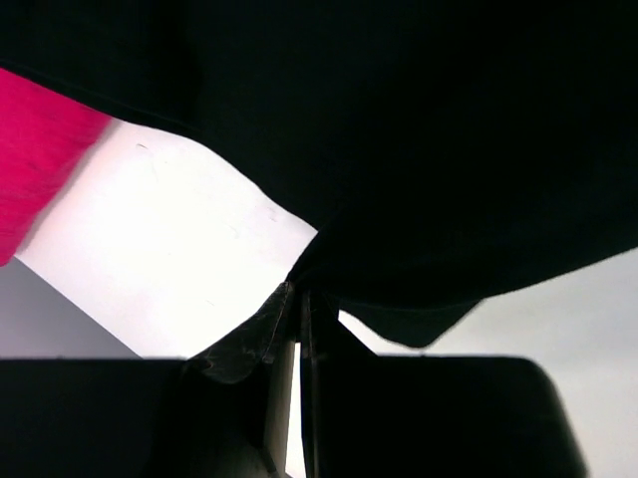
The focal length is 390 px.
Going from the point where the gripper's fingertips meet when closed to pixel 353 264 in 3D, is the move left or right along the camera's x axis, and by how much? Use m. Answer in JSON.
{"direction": "right", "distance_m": 0.021}

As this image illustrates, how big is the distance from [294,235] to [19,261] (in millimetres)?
258

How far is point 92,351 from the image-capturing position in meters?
0.36

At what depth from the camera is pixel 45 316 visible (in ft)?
1.13

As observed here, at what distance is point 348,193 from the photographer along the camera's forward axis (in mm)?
178

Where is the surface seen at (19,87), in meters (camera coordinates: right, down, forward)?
(-0.130, -0.070, 0.169)

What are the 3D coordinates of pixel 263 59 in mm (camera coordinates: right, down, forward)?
(-20, -73, 152)

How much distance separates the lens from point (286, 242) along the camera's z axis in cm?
21.0

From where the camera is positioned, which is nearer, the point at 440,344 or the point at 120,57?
the point at 120,57

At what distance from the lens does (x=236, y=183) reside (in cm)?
19.7

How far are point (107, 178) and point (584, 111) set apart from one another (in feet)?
0.75

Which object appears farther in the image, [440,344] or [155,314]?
[155,314]

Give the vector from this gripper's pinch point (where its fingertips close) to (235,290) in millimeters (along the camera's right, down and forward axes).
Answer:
(-44, 12, 98)

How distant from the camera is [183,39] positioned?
6.10 inches

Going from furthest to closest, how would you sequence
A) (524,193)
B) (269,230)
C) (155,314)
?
(155,314) → (269,230) → (524,193)

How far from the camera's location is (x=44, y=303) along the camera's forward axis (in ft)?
1.12

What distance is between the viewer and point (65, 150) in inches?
7.70

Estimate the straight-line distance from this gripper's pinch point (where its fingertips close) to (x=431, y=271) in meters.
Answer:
0.05

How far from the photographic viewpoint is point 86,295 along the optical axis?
0.31m

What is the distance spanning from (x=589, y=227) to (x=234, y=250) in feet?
0.56

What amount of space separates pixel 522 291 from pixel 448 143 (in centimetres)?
9.0

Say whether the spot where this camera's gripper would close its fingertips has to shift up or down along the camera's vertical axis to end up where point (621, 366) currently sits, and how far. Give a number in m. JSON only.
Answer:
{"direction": "down", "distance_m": 0.044}

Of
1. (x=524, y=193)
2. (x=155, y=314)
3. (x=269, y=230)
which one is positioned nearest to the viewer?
(x=524, y=193)

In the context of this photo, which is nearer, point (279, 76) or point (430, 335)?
point (279, 76)

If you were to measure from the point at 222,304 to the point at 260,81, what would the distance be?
153 mm

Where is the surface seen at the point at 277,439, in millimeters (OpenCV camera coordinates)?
(-7, 36, 71)

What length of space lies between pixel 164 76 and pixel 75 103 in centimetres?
4.9
